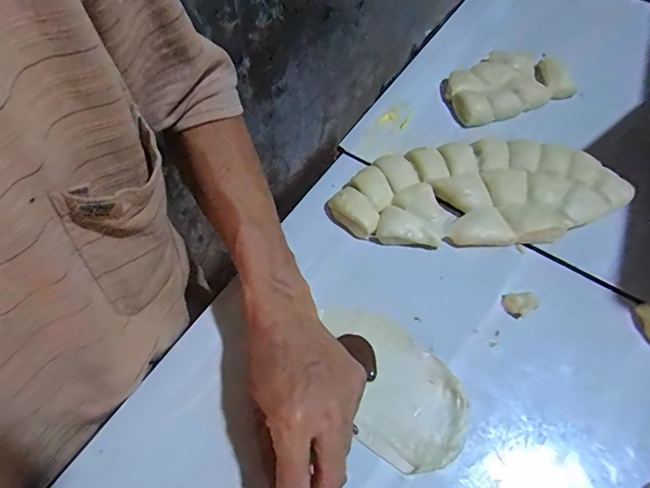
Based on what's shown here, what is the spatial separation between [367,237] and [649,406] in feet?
0.827

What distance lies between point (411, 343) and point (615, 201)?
9.52 inches

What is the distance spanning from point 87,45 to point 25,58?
0.103 feet

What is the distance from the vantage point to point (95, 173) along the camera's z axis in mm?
246

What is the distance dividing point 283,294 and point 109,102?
16.7cm

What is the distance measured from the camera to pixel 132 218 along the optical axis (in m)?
0.259

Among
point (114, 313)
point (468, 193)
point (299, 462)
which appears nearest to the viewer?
point (299, 462)

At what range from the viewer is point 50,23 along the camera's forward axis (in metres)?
0.199

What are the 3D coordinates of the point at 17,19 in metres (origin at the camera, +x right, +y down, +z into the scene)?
(-0.149, -0.108, 0.189)

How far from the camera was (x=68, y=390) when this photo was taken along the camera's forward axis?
0.277 m

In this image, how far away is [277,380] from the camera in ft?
0.850

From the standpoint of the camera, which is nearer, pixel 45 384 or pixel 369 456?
pixel 45 384

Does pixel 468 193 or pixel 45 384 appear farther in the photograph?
pixel 468 193

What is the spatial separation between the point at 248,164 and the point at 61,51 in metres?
0.147

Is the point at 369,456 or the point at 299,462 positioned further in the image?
the point at 369,456

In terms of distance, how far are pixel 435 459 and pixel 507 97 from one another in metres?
0.385

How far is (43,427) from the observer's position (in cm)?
27.9

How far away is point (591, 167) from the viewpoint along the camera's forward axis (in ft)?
1.344

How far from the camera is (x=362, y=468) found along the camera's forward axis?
0.301 m

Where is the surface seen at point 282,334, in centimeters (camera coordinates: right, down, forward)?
(-3.0, 6.3, 28.4)

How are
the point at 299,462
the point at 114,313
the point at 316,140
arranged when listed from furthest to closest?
the point at 316,140
the point at 114,313
the point at 299,462

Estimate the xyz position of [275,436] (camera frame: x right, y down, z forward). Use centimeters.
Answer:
(-3.0, 11.5, 24.8)

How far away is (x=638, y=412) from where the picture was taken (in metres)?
0.321
